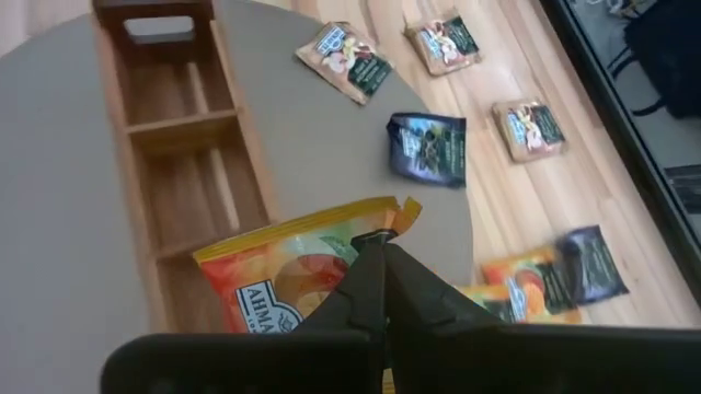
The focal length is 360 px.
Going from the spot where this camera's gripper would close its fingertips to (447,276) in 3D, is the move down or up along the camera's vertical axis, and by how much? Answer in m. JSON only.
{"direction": "down", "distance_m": 0.042}

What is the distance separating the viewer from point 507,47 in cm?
39.5

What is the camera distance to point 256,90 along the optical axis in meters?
0.292

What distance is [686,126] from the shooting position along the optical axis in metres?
1.761

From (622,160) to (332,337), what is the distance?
45.8 cm

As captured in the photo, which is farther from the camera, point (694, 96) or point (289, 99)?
point (694, 96)

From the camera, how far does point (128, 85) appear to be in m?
0.244

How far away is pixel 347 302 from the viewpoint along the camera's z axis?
2.66 inches

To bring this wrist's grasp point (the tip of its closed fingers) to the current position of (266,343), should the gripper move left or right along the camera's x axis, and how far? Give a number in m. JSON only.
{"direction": "left", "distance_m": 0.018}

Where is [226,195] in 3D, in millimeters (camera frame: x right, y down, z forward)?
(-84, -2, 246)

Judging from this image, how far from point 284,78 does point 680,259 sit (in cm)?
41.5

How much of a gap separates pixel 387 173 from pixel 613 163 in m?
0.263

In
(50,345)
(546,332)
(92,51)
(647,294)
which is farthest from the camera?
(647,294)

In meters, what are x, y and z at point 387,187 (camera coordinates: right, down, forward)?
(0.033, -0.009, 0.292)

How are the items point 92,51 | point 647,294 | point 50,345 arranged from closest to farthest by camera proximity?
point 50,345 → point 92,51 → point 647,294

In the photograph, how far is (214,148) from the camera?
25.1 centimetres

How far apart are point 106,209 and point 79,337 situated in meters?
0.079

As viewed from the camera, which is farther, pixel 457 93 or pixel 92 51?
pixel 457 93

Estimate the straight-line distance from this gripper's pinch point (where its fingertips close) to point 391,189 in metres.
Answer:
0.187

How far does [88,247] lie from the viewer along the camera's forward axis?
0.221 meters

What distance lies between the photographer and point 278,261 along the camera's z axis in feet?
0.380

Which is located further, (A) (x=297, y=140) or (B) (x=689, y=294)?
(B) (x=689, y=294)

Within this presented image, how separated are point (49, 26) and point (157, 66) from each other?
87 millimetres

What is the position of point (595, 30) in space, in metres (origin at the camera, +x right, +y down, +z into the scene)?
(1.364, -0.930, 1.928)

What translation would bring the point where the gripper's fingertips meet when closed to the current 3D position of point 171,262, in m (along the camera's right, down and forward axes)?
(-0.109, 0.017, 0.088)

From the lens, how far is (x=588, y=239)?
1.070 ft

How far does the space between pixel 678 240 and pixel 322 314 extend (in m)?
0.435
